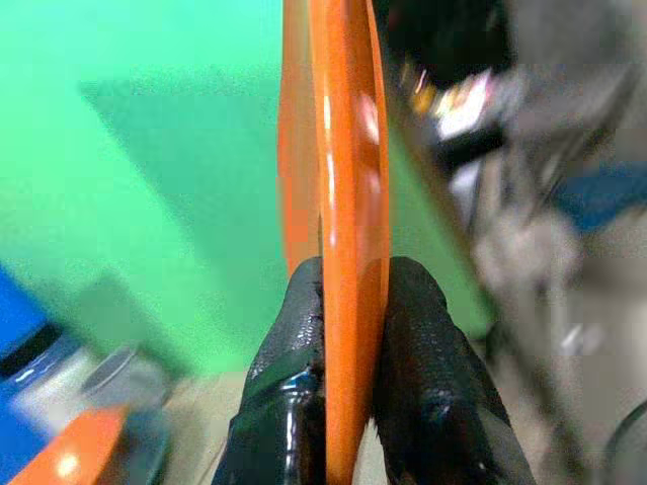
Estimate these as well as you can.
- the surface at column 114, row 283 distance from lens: 50.7 centimeters.
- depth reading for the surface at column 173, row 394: 55.3 centimeters.
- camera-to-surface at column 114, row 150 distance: 37.7 centimeters.
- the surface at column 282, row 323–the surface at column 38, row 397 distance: 66.8 centimeters.
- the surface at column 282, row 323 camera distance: 6.9 centimeters.
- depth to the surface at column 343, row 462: 6.0 centimeters.
